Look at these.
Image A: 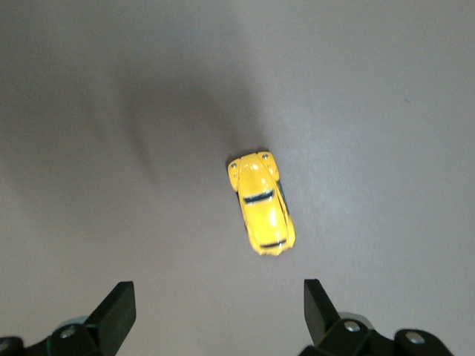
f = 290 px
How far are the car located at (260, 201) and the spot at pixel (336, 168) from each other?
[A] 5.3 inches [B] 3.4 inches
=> B
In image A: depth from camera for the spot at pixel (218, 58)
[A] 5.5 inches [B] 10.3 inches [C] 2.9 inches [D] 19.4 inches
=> B
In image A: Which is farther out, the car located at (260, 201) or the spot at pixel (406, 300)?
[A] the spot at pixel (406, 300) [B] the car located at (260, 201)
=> A
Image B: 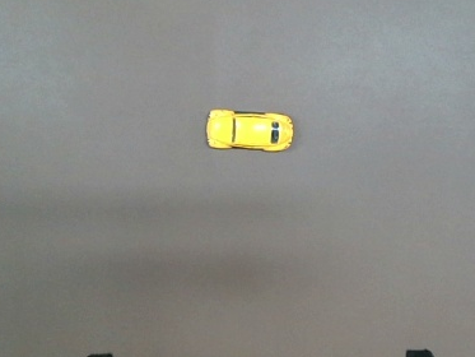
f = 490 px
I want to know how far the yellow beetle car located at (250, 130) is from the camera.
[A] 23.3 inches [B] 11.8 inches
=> A
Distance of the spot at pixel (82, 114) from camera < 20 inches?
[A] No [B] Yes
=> A
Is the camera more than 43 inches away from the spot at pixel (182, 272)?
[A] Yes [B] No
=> B
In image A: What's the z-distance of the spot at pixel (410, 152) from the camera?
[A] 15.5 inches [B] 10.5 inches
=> B
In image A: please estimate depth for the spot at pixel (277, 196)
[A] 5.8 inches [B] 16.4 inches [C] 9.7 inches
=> C
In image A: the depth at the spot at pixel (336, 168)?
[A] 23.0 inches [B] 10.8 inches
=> B
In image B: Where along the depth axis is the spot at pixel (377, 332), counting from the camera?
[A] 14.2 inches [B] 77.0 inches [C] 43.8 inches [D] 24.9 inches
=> D
